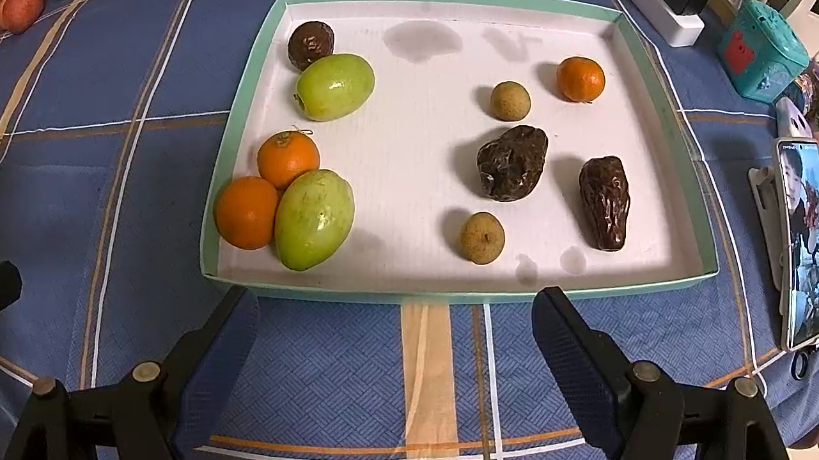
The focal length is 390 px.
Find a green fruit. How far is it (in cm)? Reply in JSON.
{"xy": [314, 218], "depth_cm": 18.2}
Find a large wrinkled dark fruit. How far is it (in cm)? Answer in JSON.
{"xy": [509, 163], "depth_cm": 19.9}
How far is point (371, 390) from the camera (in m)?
0.175
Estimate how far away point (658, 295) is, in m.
0.192
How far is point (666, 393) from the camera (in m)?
0.059
